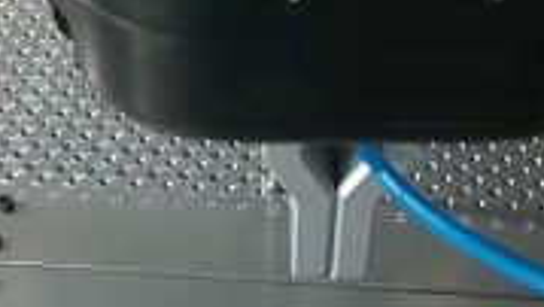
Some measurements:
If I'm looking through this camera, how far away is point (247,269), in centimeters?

54.4 centimeters.

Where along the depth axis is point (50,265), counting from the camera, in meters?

0.542 meters.

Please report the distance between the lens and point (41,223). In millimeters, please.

565 millimeters.

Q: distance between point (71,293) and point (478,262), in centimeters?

24.2 centimeters.

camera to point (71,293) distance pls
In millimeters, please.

529 millimeters.

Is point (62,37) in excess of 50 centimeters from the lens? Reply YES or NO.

YES.

